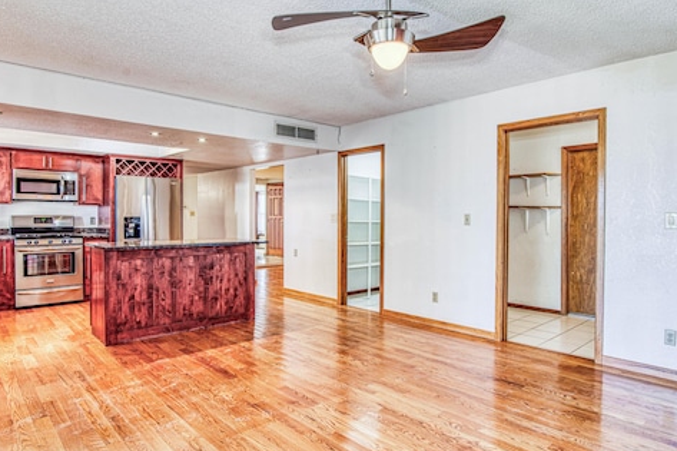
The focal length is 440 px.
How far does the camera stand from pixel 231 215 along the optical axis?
29.7ft

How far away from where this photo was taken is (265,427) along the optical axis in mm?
2490

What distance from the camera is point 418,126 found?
492 centimetres

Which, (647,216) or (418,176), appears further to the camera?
(418,176)

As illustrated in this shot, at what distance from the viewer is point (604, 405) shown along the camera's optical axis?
2.78 m

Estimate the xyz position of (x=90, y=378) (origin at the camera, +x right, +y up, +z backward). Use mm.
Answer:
(-1795, -1112, -3226)

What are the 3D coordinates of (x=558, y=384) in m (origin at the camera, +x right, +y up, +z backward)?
(1.59, -1.14, -3.13)

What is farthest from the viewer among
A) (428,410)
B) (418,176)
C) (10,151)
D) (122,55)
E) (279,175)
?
(279,175)

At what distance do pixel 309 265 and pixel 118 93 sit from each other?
337cm

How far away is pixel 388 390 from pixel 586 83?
9.73ft

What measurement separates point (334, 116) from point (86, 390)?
370 cm

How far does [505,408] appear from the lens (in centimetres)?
273

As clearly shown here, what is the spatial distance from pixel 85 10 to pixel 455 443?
10.6 feet

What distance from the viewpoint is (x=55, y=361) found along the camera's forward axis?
3.61 m

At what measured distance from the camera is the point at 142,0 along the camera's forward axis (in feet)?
8.21

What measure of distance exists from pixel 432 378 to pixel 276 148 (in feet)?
11.8

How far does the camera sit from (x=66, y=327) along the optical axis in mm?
4735

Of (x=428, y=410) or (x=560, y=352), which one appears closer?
(x=428, y=410)

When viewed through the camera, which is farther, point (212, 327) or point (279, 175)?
point (279, 175)

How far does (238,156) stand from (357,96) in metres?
2.84

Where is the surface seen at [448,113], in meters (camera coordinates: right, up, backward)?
(1.17, 1.18, -4.62)

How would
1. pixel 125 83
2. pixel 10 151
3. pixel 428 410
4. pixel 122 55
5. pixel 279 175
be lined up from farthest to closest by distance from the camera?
pixel 279 175 → pixel 10 151 → pixel 125 83 → pixel 122 55 → pixel 428 410

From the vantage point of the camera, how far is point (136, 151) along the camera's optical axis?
6831 millimetres
